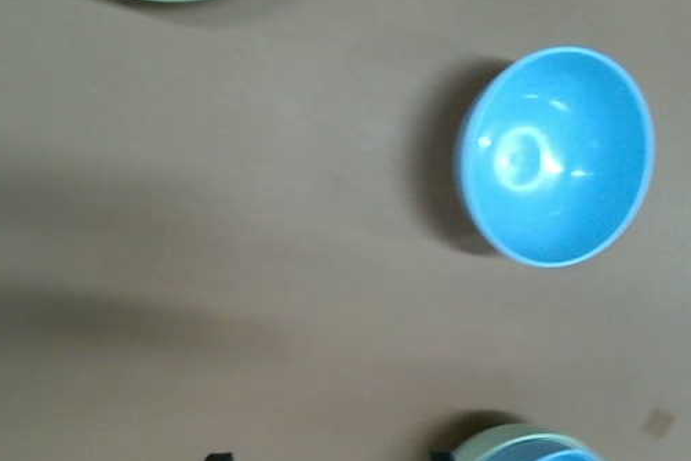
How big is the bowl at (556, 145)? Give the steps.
True size ≈ 13.4 cm
Edge pixels: (555, 47), (555, 265)
Apparent size = 265 - 47 = 218 px
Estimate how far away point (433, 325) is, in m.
0.394
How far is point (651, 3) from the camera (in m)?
0.387
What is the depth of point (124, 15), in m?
0.298
